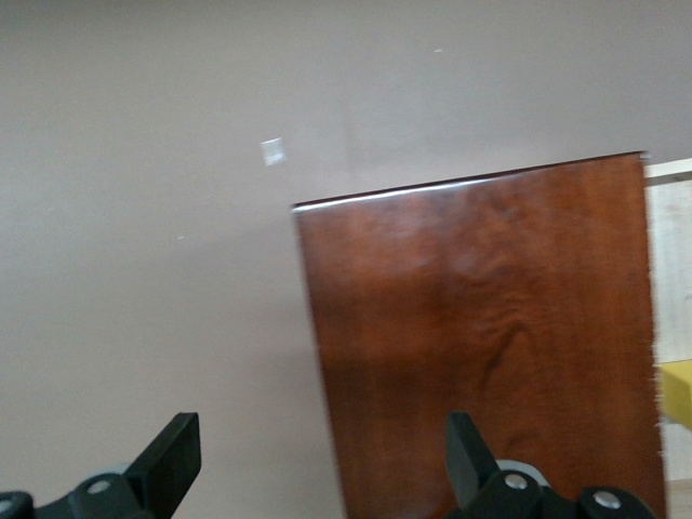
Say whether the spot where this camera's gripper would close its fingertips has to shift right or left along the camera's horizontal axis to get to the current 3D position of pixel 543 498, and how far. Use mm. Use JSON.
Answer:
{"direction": "right", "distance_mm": 56}

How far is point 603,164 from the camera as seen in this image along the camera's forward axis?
0.961ft

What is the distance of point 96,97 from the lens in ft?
1.721

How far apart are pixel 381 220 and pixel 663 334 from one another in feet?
1.413

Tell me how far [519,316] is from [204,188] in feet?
1.318

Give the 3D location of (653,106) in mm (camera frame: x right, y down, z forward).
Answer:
(347, -180, 474)

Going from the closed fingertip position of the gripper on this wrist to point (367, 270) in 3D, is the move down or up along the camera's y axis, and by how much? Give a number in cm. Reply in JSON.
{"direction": "up", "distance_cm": 5.7}

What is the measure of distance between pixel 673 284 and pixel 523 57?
1.066 feet

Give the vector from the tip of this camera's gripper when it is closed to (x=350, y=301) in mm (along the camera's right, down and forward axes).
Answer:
(11, -34, 157)

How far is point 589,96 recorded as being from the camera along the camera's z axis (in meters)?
0.477

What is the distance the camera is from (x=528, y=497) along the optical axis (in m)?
0.097

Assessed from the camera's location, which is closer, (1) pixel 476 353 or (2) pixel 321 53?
(1) pixel 476 353

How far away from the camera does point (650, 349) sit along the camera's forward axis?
30.8 centimetres

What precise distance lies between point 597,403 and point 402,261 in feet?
0.607

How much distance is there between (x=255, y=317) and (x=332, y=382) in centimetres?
24.3

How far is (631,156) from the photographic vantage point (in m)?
0.291

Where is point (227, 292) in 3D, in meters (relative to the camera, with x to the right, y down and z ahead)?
(-0.159, 0.037, 0.546)

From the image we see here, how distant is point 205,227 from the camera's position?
21.12 inches

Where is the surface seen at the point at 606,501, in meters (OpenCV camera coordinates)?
(0.057, 0.053, 0.093)

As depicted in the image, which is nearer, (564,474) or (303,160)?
(564,474)

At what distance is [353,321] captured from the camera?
1.062 feet

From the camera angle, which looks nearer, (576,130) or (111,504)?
(111,504)

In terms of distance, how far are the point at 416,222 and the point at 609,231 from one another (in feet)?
0.452

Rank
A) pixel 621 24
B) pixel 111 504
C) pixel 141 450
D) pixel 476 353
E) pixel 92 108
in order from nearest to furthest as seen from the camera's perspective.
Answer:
pixel 111 504 → pixel 476 353 → pixel 621 24 → pixel 92 108 → pixel 141 450

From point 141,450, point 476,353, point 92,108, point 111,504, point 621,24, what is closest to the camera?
point 111,504

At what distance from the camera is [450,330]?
0.318m

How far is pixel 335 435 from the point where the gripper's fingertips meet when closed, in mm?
190
